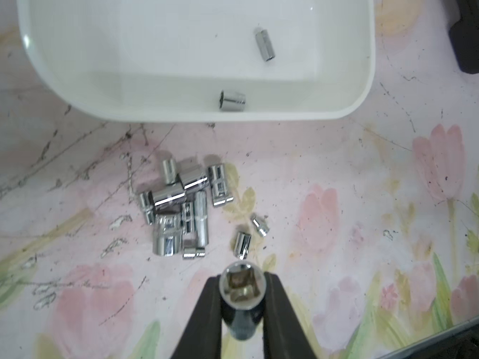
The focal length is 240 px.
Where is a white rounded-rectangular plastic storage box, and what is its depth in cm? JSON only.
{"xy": [140, 21], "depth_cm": 19.8}
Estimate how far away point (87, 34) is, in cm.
18.7
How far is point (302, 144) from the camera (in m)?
0.249
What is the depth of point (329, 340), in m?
0.256
